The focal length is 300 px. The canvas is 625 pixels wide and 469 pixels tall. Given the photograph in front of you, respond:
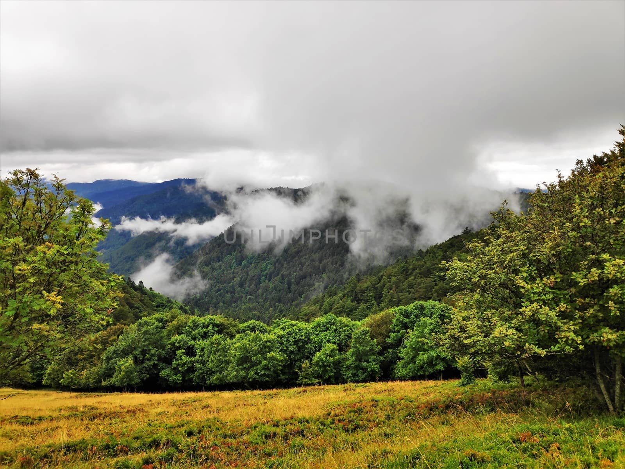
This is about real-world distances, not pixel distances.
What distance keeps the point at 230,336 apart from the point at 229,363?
15.2m

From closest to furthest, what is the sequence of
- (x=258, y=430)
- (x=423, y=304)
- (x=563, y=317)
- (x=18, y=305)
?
(x=18, y=305), (x=563, y=317), (x=258, y=430), (x=423, y=304)

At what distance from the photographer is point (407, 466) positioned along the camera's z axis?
28.0 feet

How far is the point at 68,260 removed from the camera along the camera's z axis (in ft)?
37.6

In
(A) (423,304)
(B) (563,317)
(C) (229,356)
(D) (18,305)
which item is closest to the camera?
(D) (18,305)

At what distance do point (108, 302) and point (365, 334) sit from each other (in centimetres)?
4374

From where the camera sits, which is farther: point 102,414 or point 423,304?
point 423,304

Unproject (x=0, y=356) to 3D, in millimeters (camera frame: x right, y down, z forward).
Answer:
(-11531, 4513, 10953)

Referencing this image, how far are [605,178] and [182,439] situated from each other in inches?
825

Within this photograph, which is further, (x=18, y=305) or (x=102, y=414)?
(x=102, y=414)

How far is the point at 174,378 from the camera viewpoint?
165 feet

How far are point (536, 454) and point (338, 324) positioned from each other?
5234 centimetres

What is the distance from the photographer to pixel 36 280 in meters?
10.1

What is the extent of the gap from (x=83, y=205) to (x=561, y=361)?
2097cm

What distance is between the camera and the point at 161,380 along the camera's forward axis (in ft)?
171

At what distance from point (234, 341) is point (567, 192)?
49401 mm

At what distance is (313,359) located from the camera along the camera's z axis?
49.0 m

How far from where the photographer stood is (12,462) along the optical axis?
36.9 ft

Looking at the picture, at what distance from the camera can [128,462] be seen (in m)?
11.2

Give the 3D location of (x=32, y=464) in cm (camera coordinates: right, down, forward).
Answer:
(-1054, 864, 1114)

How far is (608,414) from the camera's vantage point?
10539mm

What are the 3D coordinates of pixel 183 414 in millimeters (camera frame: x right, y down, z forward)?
(-8715, 12169, 20000)

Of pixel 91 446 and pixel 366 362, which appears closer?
pixel 91 446
